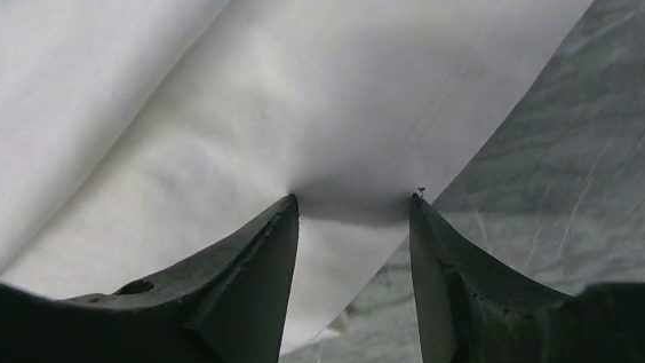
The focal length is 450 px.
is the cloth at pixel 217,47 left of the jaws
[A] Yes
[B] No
A
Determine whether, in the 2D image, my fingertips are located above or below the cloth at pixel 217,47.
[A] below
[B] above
A
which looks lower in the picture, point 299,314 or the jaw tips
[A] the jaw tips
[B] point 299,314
B
